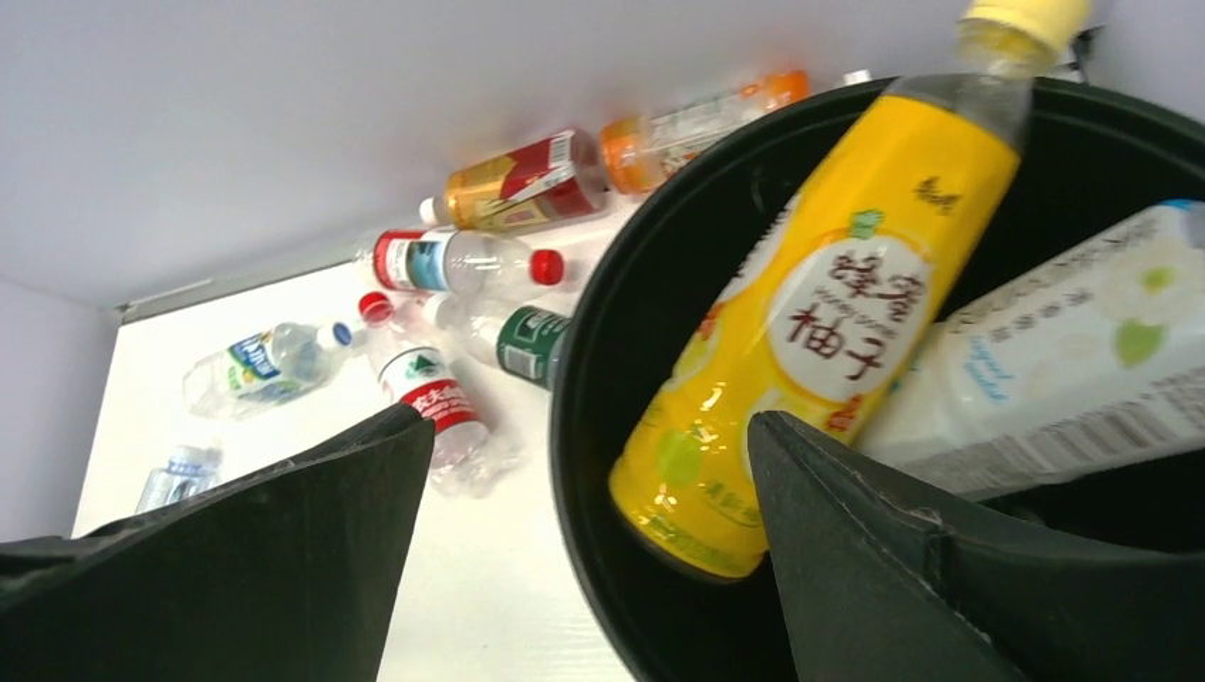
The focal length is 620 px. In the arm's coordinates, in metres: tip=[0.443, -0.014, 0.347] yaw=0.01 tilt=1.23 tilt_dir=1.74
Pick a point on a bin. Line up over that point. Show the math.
Bin: pixel (1114, 152)
Where the gripper would land: (673, 452)
Gap right in the picture: about 0.146 m
Gap up in the picture: about 0.090 m
Picture right, in the arm's axes = (cos(yaw), sin(yaw)) = (cos(0.01), sin(0.01)) = (1.000, 0.010)
Picture up, in the arm's axes = (-sin(yaw), cos(yaw)) = (-0.010, 1.000)
Move = gap right * picture right + gap up * picture up = 0.146 * (1.000, 0.010) + 0.090 * (-0.010, 1.000) = (0.145, 0.091) m
Goal = tip + move = (0.443, -0.014) + (0.145, 0.091) = (0.588, 0.077) m
Distance to move = sqrt(0.145^2 + 0.091^2) = 0.171 m
Already lined up (within 0.02 m)? 0.171 >= 0.02, so no
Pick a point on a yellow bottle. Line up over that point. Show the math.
Yellow bottle: pixel (822, 313)
Where the gripper would land: (673, 452)
Gap right in the picture: about 0.053 m
Gap up in the picture: about 0.038 m
Picture right, in the arm's axes = (cos(yaw), sin(yaw)) = (cos(0.01), sin(0.01)) = (1.000, 0.010)
Picture up, in the arm's axes = (-sin(yaw), cos(yaw)) = (-0.010, 1.000)
Move = gap right * picture right + gap up * picture up = 0.053 * (1.000, 0.010) + 0.038 * (-0.010, 1.000) = (0.053, 0.039) m
Goal = tip + move = (0.443, -0.014) + (0.053, 0.039) = (0.496, 0.025) m
Distance to move = sqrt(0.053^2 + 0.039^2) = 0.066 m
Already lined up (within 0.02 m)? 0.066 >= 0.02, so no
